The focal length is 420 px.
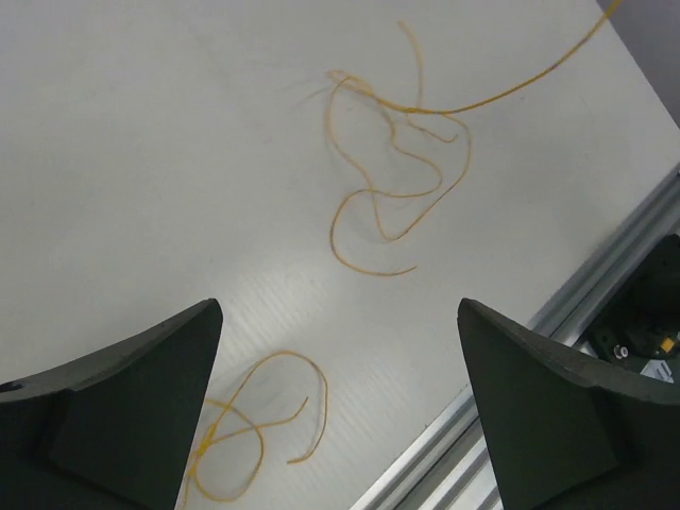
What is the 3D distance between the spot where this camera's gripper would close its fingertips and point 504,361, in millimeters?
61

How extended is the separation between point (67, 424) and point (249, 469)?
25.2 centimetres

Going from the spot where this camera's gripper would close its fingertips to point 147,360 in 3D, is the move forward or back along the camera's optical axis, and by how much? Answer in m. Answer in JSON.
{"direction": "back", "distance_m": 0.055}

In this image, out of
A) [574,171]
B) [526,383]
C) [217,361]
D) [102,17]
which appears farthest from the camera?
[574,171]

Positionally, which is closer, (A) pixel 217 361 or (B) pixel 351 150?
(A) pixel 217 361

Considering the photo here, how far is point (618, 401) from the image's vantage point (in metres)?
0.064

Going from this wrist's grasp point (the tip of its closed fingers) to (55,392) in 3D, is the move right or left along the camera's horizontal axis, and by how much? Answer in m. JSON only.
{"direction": "left", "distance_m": 0.046}

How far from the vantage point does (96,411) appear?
0.076 m

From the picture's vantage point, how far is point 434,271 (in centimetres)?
37.5

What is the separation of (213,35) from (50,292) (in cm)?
24.0

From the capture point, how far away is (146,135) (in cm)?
31.2

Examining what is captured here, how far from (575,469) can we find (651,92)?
0.658m

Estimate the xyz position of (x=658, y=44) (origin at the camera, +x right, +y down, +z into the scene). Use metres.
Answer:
(0.438, -0.301, 0.573)

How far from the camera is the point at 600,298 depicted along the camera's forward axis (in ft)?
1.439

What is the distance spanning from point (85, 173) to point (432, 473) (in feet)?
1.151

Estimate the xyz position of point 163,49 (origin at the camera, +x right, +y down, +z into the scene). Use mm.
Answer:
(-144, -170, 331)

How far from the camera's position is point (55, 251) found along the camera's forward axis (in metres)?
0.275

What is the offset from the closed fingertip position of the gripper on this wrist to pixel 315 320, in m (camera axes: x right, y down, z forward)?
(-0.020, 0.029, 0.178)

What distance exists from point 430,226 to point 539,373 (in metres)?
0.303

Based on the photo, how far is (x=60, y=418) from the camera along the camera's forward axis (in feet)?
0.217

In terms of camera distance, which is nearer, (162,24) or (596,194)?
(162,24)

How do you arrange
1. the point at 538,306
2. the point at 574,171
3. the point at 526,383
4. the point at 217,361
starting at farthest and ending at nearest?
the point at 574,171 → the point at 538,306 → the point at 217,361 → the point at 526,383

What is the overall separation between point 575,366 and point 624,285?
0.442 m

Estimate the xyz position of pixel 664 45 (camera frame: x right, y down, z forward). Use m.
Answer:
(0.443, -0.298, 0.569)

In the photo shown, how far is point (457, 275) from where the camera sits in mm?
383

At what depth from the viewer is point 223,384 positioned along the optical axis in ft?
0.967

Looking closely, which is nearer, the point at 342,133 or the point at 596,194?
the point at 342,133
